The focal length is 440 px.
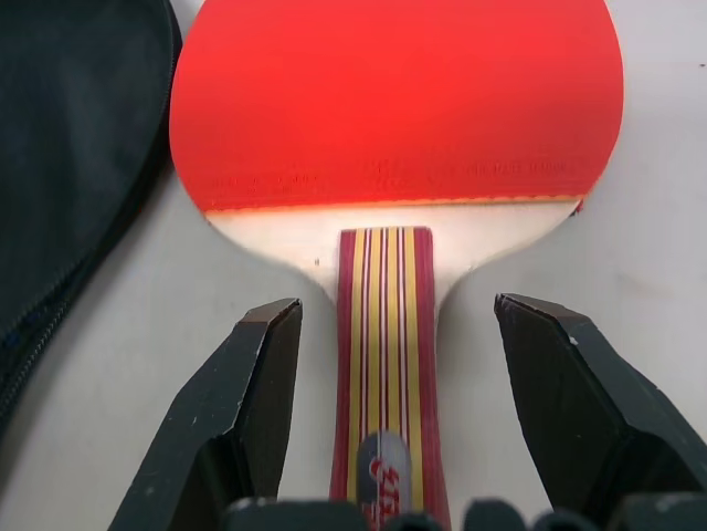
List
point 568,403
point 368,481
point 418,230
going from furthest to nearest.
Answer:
point 418,230, point 368,481, point 568,403

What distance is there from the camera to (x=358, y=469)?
99 millimetres

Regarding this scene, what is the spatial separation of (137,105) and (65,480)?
0.421 feet

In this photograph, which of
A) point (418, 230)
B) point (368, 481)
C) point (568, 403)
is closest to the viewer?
point (568, 403)

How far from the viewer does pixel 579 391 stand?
0.226 ft

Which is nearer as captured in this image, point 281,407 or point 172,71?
point 281,407

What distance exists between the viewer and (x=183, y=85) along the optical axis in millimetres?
149

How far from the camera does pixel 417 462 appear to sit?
0.099 meters

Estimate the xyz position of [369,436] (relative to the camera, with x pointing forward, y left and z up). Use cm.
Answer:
(10.2, -0.5, -4.0)

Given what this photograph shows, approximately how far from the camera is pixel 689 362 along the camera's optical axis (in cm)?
11.5

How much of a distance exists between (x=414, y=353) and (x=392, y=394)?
0.039ft

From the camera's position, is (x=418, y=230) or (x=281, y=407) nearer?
(x=281, y=407)

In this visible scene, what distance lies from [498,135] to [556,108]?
0.020 m

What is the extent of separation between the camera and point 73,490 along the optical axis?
12.7 cm

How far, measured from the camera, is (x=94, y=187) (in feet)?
0.504

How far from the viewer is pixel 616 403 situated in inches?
2.46

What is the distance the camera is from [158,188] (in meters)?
0.155

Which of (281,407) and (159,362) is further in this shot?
(159,362)

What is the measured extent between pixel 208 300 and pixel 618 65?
0.486 feet

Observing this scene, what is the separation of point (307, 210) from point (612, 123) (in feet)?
0.314

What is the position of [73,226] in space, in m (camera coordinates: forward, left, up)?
(0.150, 0.095, 0.014)

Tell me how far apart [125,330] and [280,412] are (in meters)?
0.085

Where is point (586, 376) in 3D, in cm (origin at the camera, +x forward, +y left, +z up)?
(6.8, -3.7, -1.7)
